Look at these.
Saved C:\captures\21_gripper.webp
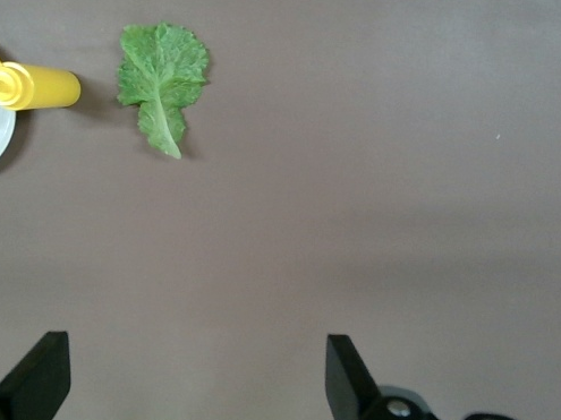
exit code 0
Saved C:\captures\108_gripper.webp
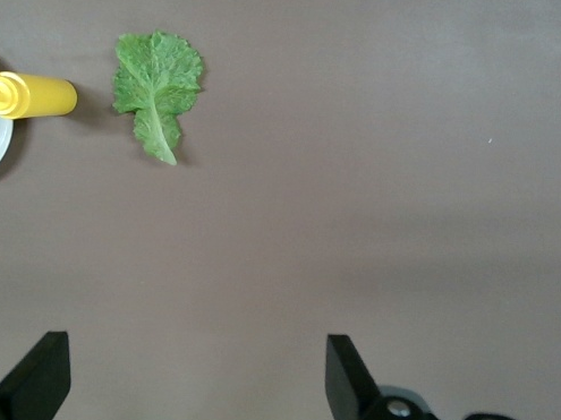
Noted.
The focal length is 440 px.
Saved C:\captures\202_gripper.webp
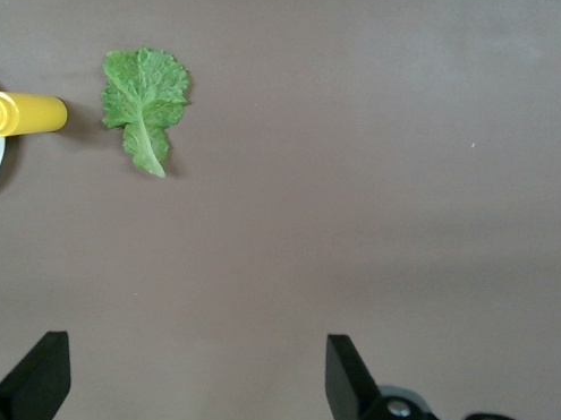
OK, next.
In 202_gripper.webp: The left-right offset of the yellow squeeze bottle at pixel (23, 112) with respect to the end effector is 21.1 centimeters to the left.
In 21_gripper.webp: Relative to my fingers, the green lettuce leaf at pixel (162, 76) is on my left.
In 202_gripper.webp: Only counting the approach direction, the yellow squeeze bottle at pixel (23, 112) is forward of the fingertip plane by 32.6 centimeters.
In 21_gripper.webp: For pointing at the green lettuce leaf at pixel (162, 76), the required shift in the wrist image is up.
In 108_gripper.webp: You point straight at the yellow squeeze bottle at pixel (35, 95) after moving 19.4 centimeters to the left and 11.9 centimeters up.
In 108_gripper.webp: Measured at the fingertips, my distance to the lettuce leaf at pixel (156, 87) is 44.0 centimeters.
